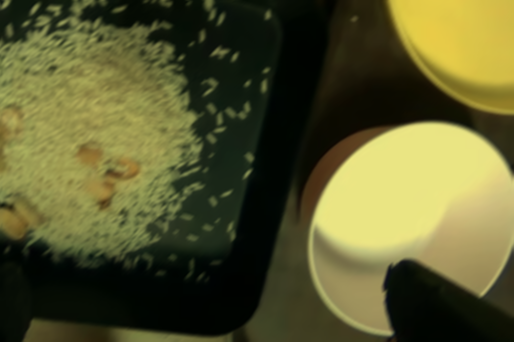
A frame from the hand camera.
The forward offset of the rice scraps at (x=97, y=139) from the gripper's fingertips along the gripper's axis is 0.135 meters.
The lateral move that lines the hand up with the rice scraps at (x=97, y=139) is 0.058 meters to the left.
